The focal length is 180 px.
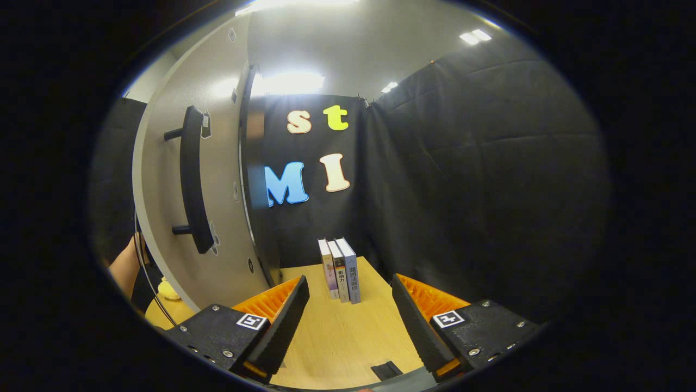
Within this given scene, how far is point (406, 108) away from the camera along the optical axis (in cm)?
86.2

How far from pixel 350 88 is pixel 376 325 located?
356.3 centimetres

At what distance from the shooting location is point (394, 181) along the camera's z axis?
1026 millimetres

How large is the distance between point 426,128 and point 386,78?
2.551 metres

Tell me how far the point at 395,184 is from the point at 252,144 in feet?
2.674

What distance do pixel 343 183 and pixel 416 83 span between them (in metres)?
0.887

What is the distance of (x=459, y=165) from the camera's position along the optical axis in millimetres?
627

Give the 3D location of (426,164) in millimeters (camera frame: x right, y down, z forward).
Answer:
(390, -205, 805)

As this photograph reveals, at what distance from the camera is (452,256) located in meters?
0.672

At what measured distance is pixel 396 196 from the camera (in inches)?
39.71

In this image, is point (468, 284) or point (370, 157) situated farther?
point (370, 157)

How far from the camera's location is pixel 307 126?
1.136m

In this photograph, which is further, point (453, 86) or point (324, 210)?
point (324, 210)

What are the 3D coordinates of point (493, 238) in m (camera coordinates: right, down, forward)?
(0.566, 0.173, 0.495)

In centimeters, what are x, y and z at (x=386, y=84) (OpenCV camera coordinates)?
(68.1, -241.8, 250.9)

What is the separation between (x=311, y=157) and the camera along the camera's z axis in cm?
112.7

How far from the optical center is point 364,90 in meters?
2.691

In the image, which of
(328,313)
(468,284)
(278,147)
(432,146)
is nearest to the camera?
(328,313)

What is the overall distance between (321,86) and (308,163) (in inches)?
97.42

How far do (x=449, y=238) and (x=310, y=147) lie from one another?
1049mm

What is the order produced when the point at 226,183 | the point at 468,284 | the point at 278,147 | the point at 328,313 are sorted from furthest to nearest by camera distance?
the point at 278,147, the point at 468,284, the point at 328,313, the point at 226,183

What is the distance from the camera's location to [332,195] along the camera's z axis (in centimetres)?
113.8

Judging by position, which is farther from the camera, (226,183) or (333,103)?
(333,103)
